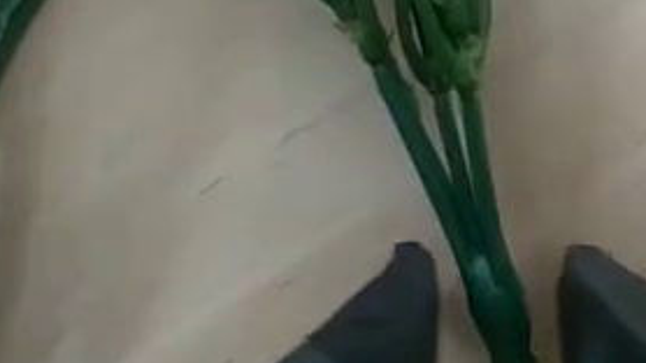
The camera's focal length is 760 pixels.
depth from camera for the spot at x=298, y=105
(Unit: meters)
0.119
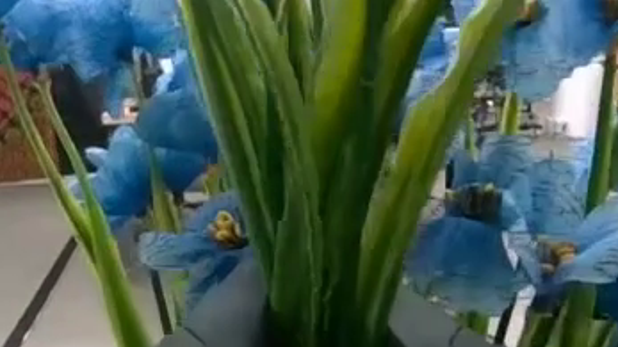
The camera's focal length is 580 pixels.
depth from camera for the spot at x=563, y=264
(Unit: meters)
0.119
